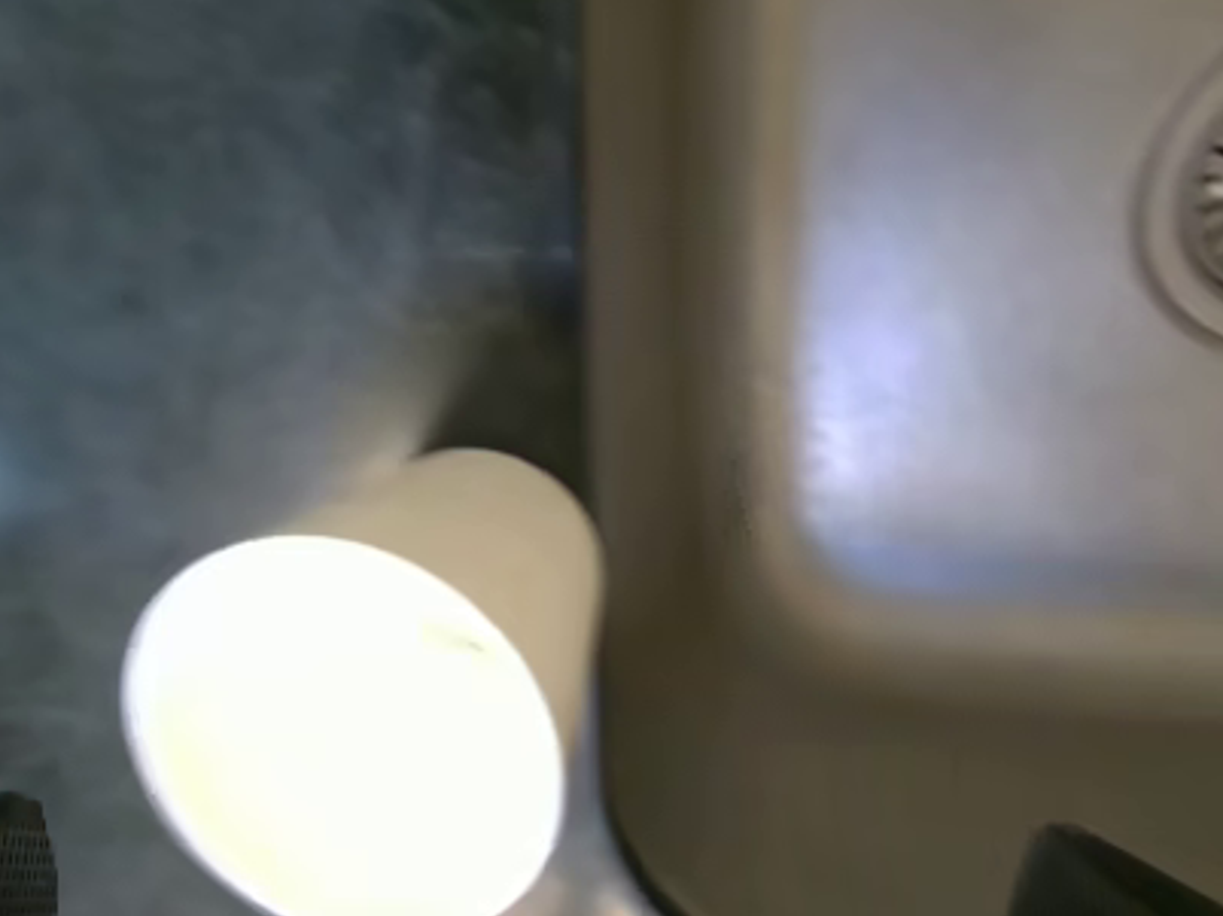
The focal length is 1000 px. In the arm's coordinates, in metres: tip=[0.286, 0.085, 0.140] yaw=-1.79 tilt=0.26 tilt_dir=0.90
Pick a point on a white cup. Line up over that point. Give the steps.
White cup: at (290, 716)
Going straight down, the gripper lands at: (744, 317)
Offset right in the picture ≈ -0.061 m
Offset up in the picture ≈ -0.035 m
Picture right, in the arm's axes = (cos(yaw), sin(yaw)) = (cos(-1.79), sin(-1.79)) = (-0.217, -0.976)
Picture up, in the arm's axes = (-sin(yaw), cos(yaw)) = (0.976, -0.217)
Move = offset right * picture right + offset up * picture up = -0.061 * (-0.217, -0.976) + (-0.035) * (0.976, -0.217) = (-0.021, 0.067) m
Goal = tip + move = (0.286, 0.085) + (-0.021, 0.067) = (0.265, 0.152) m
Distance to move = sqrt((-0.021)^2 + 0.067^2) = 0.070 m
Lined up before the move (within 0.02 m)? 0.070 >= 0.02, so no
